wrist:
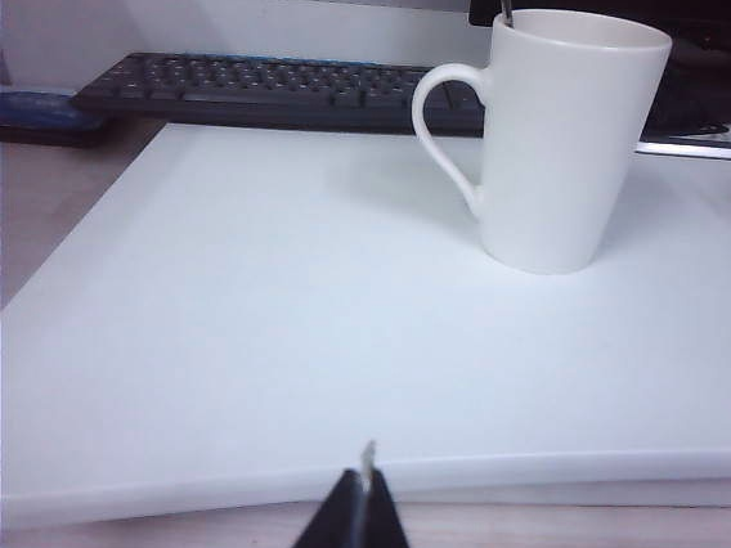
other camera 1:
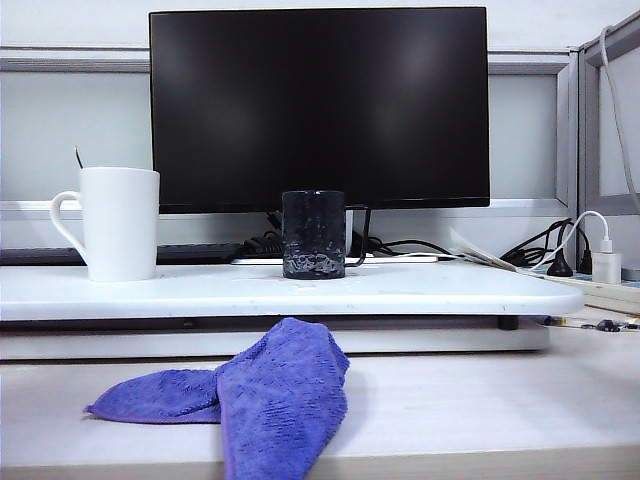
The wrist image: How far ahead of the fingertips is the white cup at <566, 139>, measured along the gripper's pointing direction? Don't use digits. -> Two hundred five millimetres.
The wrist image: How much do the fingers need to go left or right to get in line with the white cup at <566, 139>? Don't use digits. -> Seventy-five millimetres right.
